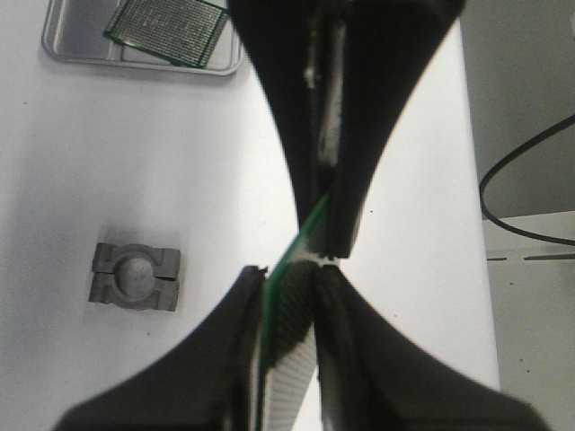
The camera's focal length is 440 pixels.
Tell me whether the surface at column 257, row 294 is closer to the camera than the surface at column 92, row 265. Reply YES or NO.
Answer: YES.
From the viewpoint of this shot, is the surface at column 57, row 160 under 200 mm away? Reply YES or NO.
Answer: NO.
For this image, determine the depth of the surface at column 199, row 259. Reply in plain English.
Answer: The camera is 294 mm from the surface at column 199, row 259.
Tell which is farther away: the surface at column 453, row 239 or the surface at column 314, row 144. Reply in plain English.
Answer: That would be the surface at column 453, row 239.
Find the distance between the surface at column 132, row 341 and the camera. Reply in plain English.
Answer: I'd estimate 276 mm.
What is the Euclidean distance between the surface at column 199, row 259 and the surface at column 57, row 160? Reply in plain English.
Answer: About 119 mm.
